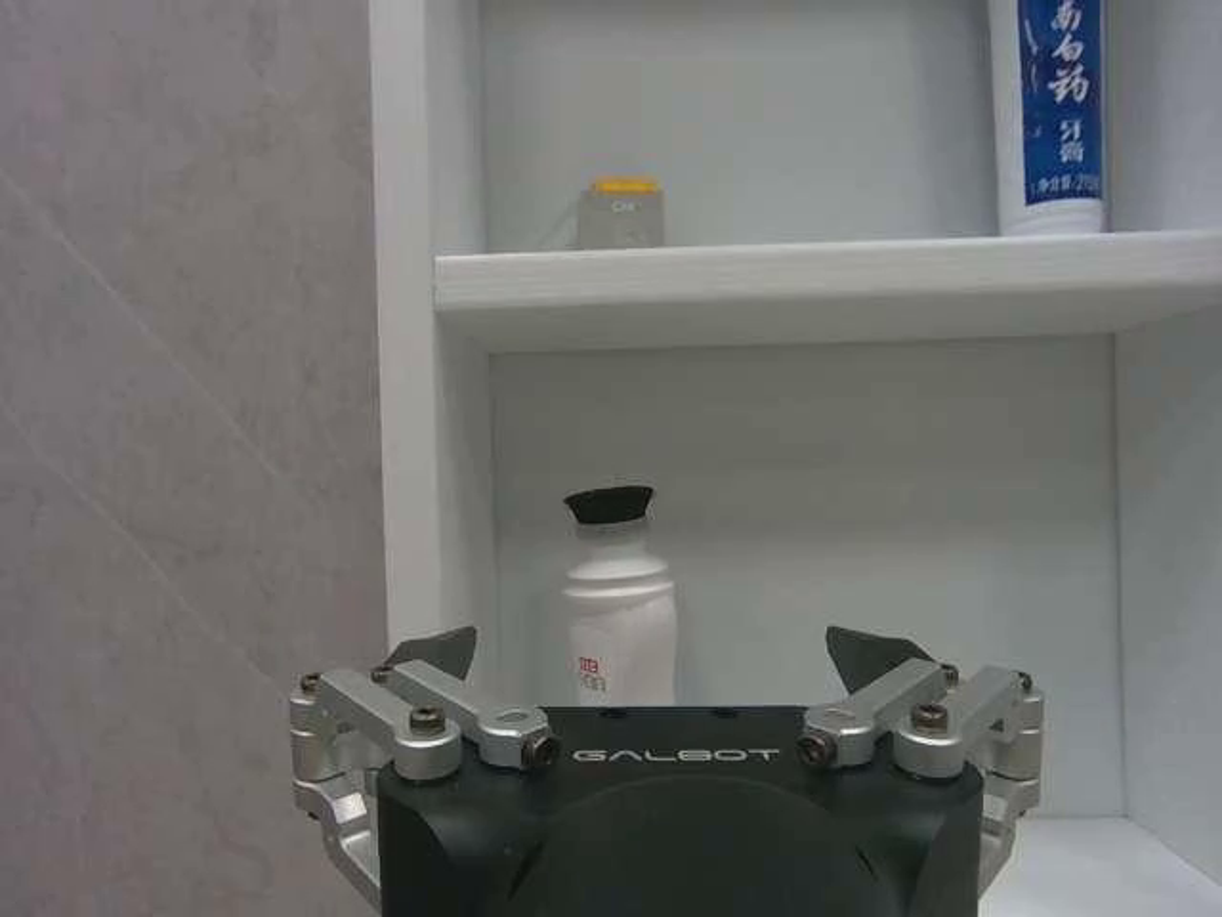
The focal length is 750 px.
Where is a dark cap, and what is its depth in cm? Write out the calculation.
Pixel: (613, 505)
Endpoints: (571, 510), (650, 501)
Size in the image = √((650 - 571)² + (510 - 501)²) = 80 px
Real size ≈ 2.8 cm
Distance from the camera = focal length × real size / size in the image = 750 × 2.8 / 80 = 26.2 cm
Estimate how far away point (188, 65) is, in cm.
33.7
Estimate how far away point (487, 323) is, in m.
0.253
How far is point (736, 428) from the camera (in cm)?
32.3
